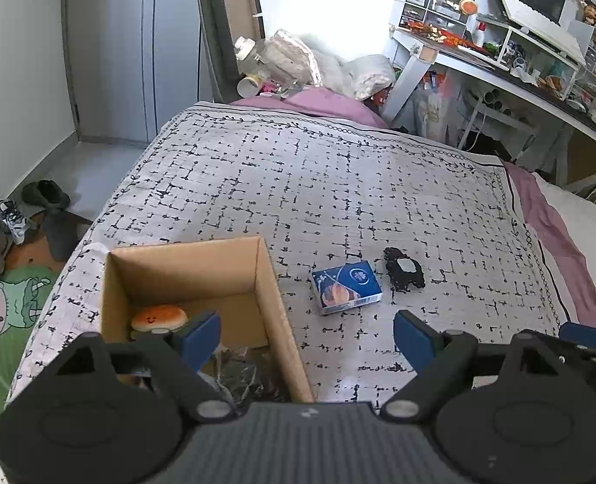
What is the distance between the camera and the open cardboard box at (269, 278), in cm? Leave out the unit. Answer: 28.1
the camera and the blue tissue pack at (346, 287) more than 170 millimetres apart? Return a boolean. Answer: true
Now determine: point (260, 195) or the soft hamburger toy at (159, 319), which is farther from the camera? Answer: point (260, 195)
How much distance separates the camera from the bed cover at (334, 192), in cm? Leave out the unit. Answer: 52.6
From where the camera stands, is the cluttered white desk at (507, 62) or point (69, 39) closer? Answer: cluttered white desk at (507, 62)
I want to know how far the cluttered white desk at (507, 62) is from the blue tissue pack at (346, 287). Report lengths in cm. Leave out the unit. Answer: 95.8
